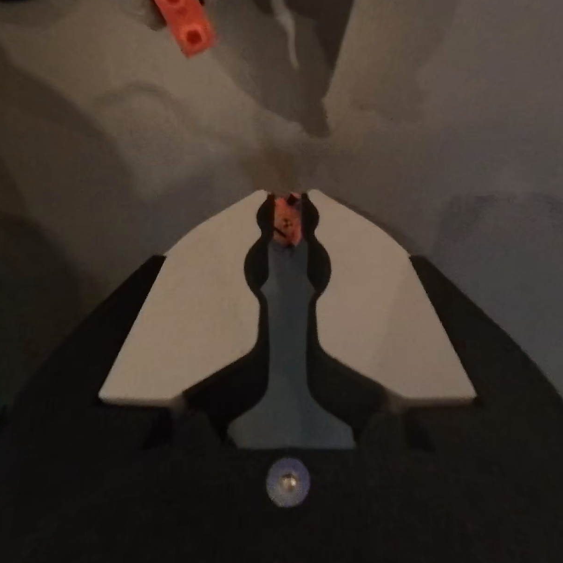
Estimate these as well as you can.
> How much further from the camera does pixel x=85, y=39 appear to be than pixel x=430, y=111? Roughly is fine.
0.03 m, approximately.
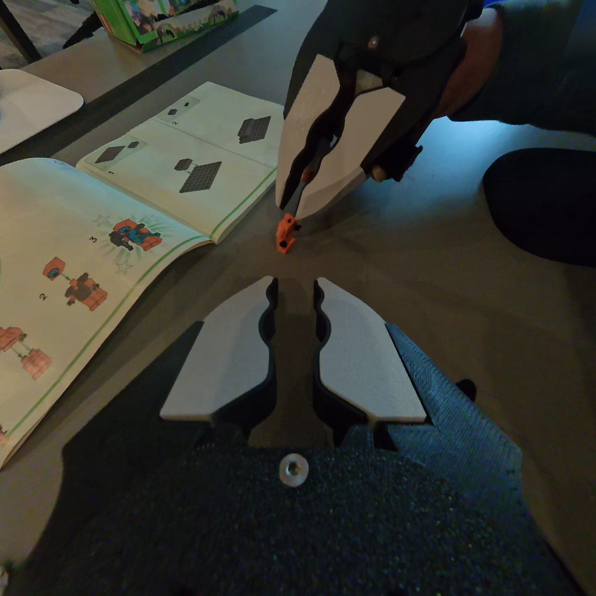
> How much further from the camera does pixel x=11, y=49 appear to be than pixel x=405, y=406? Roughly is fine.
1.78 m, approximately.
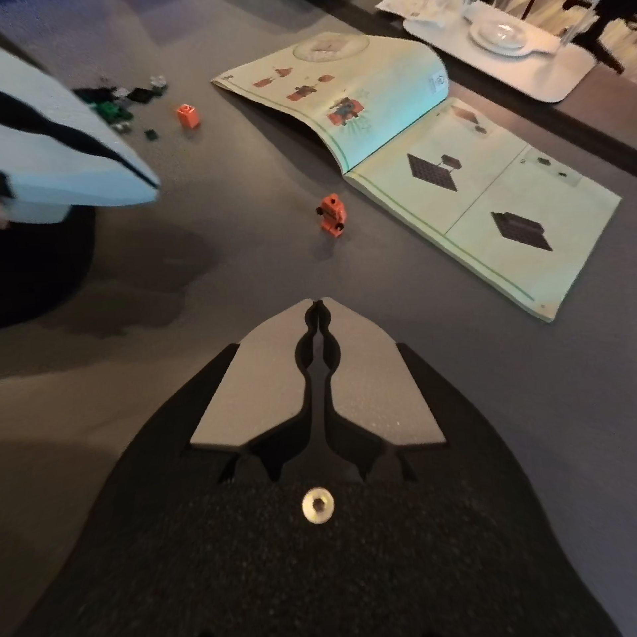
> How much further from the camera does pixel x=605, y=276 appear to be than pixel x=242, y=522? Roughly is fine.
0.17 m, approximately.
